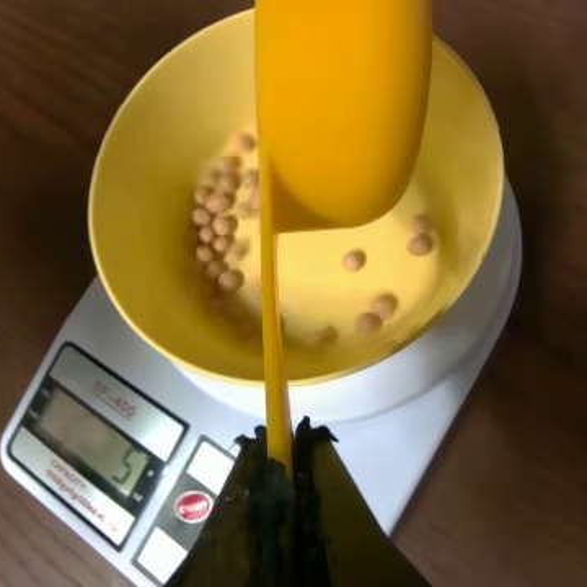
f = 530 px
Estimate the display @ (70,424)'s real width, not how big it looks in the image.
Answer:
0.7 inches
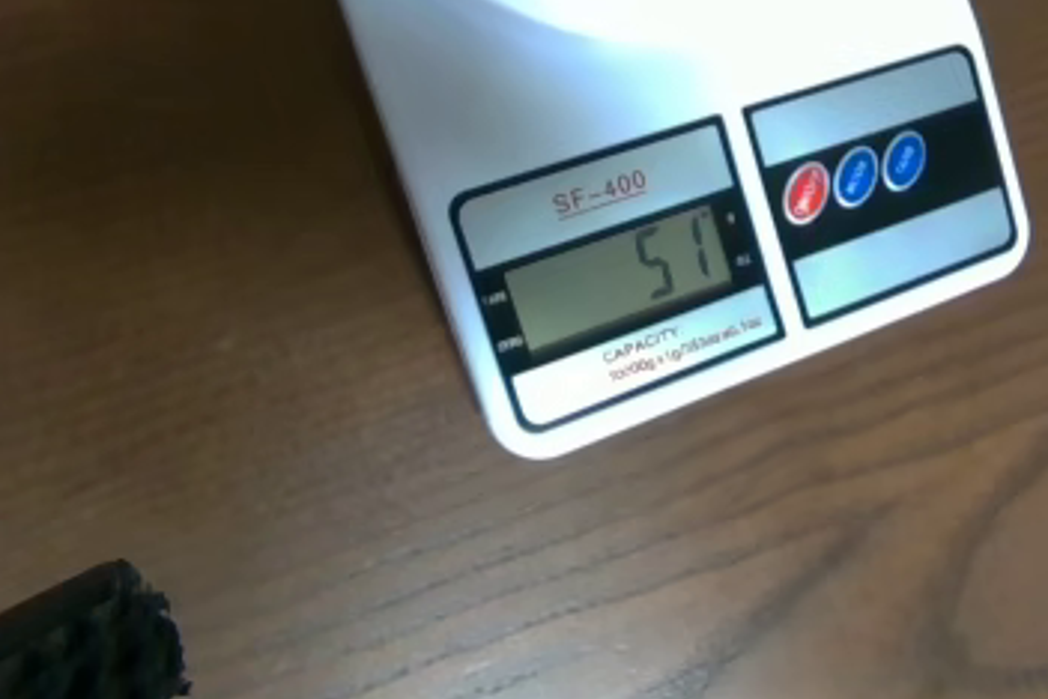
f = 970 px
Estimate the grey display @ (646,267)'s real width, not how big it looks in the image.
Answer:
0.7 inches
